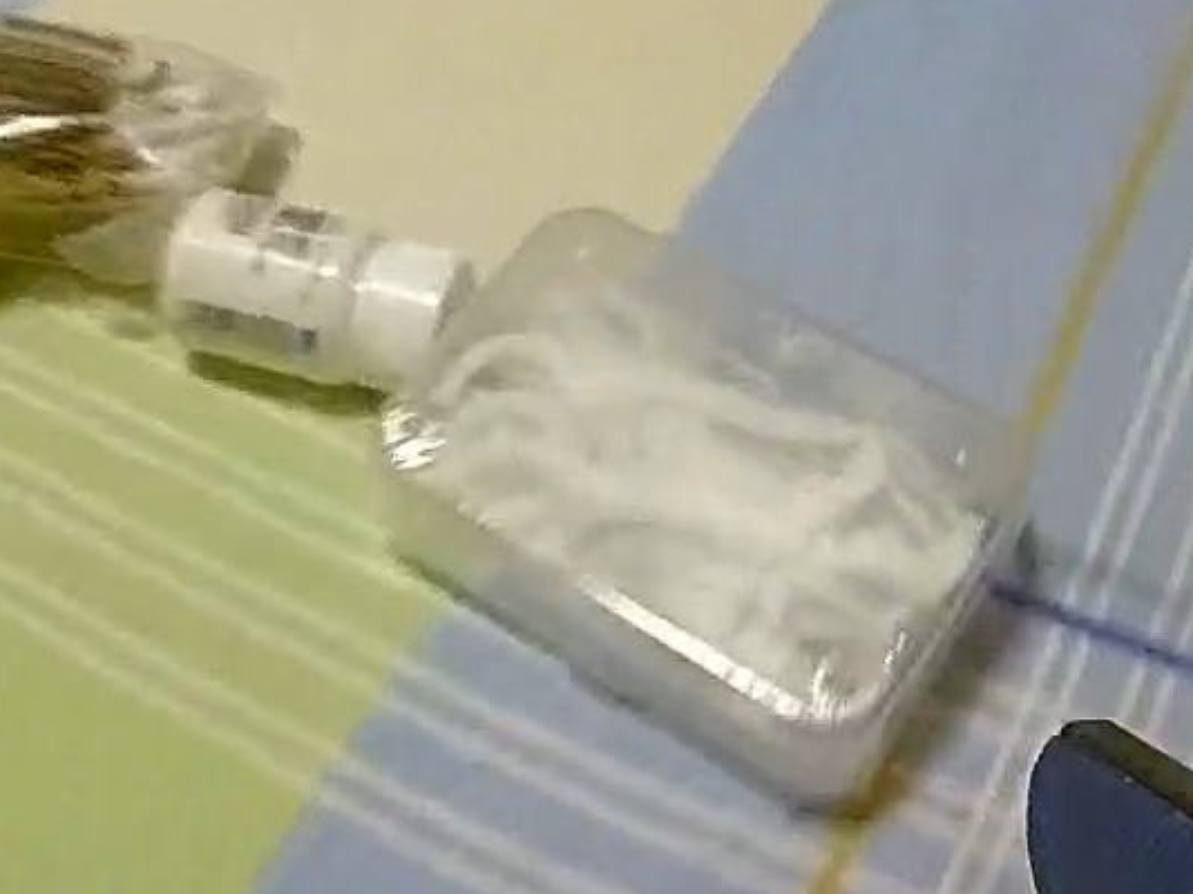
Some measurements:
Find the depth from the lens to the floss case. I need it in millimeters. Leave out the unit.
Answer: 225
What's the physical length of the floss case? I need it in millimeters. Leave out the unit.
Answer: 86
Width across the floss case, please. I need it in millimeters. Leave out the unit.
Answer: 60
